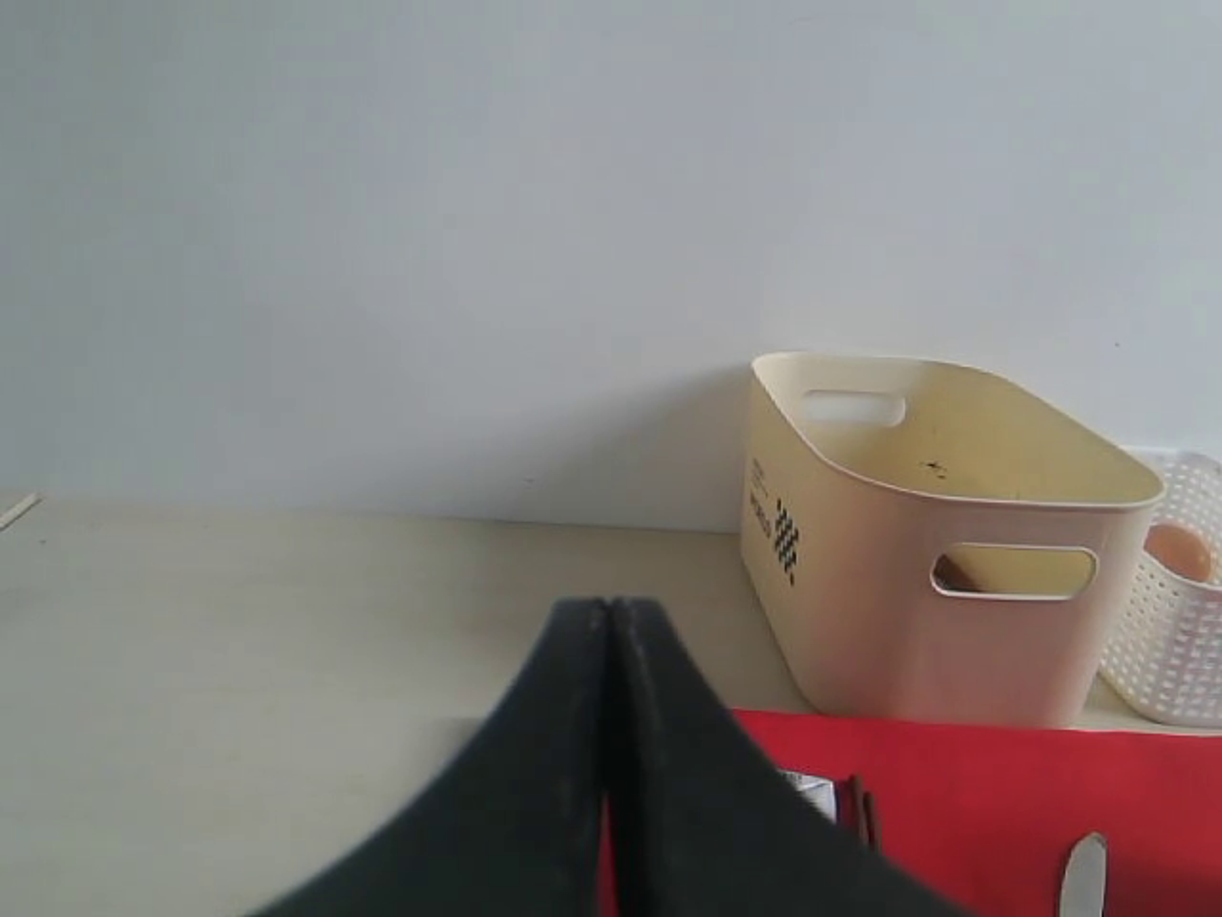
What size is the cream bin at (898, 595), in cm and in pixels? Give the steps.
Physical size ≈ 23.3 cm
Opposite edges: (741, 528), (1138, 554)
Size in pixels = √((1138 - 741)² + (554 - 528)²) = 398 px
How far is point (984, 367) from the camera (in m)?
0.645
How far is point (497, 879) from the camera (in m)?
0.061
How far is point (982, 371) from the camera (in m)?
0.634
